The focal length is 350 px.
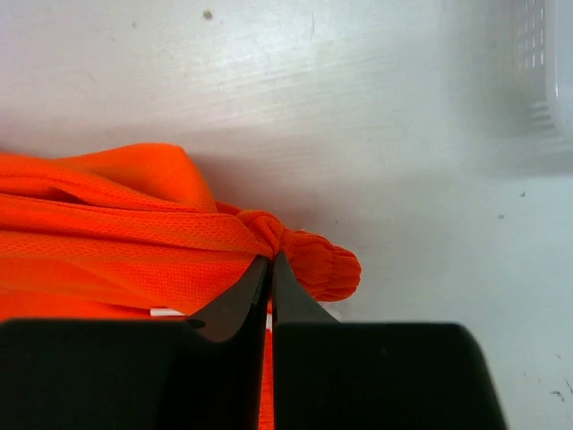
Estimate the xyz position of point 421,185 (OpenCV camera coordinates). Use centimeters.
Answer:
(10.3, -2.6, 26.8)

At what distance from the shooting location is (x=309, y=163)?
26.9 centimetres

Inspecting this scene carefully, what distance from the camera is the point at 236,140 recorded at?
26.9 cm

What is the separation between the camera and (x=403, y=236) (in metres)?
0.279

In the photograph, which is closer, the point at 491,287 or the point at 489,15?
the point at 489,15

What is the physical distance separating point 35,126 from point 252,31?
18.8 centimetres

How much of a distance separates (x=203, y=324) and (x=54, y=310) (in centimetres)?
20.5

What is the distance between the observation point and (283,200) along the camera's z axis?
0.278m

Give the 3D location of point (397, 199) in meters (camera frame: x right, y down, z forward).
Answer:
(0.086, -0.016, 0.272)

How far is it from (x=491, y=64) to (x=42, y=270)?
0.309 meters

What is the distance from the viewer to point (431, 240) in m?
0.279

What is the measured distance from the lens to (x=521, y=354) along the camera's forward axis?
0.984 ft

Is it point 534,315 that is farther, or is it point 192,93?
point 534,315

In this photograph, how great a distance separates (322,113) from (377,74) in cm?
4.7

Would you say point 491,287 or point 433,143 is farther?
point 491,287

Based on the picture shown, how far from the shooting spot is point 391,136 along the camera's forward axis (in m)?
0.260

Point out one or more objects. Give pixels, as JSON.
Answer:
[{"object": "shorts", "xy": [304, 255]}]

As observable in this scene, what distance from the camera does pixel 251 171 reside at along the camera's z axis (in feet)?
0.900
